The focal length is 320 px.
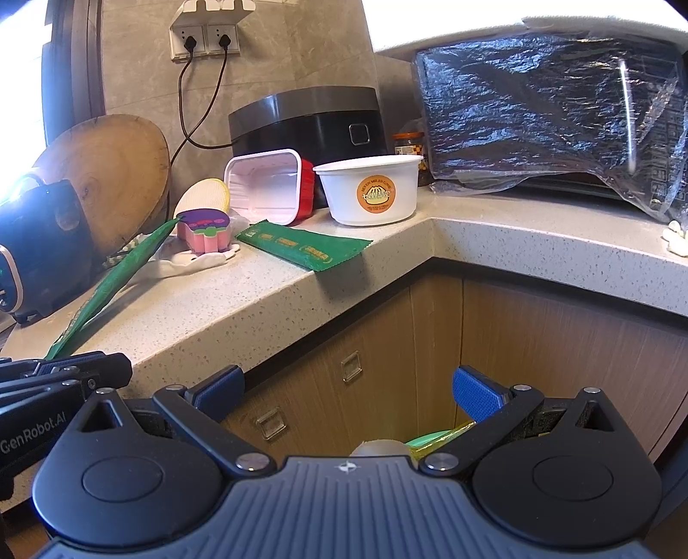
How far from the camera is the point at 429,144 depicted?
20.09 inches

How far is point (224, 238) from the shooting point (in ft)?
1.22

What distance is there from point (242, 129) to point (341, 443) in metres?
0.59

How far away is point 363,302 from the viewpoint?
0.35 meters

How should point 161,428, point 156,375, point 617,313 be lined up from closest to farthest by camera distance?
point 161,428
point 156,375
point 617,313

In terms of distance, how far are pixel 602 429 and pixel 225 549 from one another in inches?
3.76

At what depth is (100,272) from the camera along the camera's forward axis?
46.7cm

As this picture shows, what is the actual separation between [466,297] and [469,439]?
14.96 inches

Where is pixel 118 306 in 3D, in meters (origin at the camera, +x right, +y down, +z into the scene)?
(-0.261, 0.015, 0.295)

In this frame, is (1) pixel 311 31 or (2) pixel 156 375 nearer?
(2) pixel 156 375

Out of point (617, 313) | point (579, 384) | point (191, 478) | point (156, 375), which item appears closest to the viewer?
point (191, 478)

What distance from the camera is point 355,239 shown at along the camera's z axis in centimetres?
30.1

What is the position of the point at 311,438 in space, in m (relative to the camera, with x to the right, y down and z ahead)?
(-0.043, 0.170, 0.345)

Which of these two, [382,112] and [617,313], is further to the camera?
[382,112]

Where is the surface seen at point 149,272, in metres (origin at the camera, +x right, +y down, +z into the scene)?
(-0.249, -0.027, 0.342)

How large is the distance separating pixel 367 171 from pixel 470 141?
0.735 feet

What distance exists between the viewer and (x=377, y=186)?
358 mm

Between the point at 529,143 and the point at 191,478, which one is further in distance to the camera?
the point at 529,143

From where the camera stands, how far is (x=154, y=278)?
13.81 inches

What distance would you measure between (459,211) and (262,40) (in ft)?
2.65

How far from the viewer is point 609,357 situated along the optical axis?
29.4cm

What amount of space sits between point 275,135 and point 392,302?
14.44 inches

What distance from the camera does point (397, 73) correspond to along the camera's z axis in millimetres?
664
